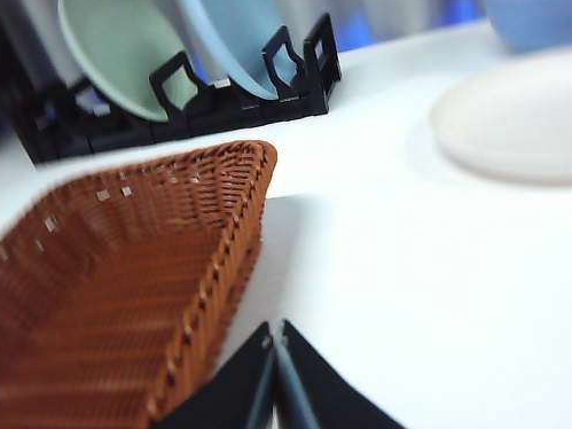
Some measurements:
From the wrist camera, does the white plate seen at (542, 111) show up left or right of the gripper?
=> That's right.
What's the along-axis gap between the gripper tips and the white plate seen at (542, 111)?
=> Estimated 31.0 centimetres.
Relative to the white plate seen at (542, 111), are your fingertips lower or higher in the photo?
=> In the photo, the fingertips appear lower than the white plate seen at (542, 111).
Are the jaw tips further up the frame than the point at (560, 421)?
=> Yes.
